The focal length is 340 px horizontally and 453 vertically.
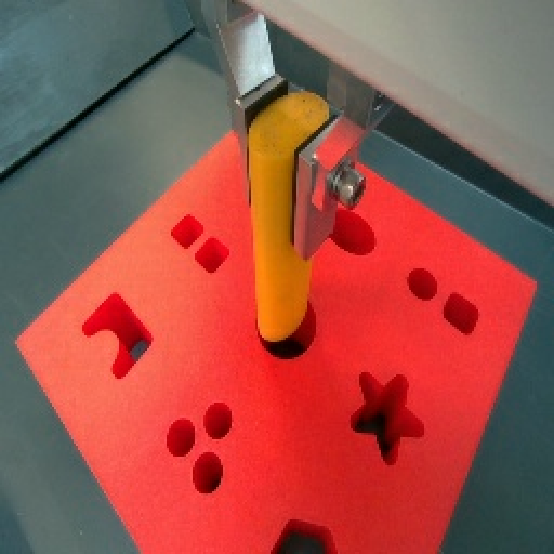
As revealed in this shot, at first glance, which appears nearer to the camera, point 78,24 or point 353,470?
point 353,470

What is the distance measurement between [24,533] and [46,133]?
0.289m

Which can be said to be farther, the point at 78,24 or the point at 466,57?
the point at 78,24

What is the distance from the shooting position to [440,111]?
0.067m

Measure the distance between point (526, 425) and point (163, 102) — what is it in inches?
15.78

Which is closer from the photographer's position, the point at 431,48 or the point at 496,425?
the point at 431,48

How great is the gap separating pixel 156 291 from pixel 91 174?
18.2cm

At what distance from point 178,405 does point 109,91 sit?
1.072 ft

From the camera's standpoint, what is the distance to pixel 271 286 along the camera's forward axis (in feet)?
0.536

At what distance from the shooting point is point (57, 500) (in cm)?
21.0

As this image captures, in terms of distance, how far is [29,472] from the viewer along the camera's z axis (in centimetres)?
21.7

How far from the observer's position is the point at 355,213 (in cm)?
23.8

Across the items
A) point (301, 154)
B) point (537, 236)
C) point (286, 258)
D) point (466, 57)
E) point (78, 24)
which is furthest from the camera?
point (78, 24)

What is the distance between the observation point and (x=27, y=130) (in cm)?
34.5

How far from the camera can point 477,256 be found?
8.62 inches

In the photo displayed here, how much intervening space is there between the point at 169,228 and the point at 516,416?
0.253 metres

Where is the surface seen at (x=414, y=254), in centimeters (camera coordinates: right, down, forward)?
(9.4, -1.1, 22.1)

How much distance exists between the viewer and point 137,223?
0.787 feet

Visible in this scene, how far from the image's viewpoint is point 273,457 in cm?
17.0

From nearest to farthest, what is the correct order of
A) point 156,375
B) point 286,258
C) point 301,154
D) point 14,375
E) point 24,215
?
point 301,154 → point 286,258 → point 156,375 → point 14,375 → point 24,215

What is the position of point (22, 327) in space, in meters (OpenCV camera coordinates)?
(-0.196, 0.030, 0.264)

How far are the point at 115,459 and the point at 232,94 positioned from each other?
0.145m

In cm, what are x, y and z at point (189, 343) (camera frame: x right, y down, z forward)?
(-4.8, 2.9, 19.8)
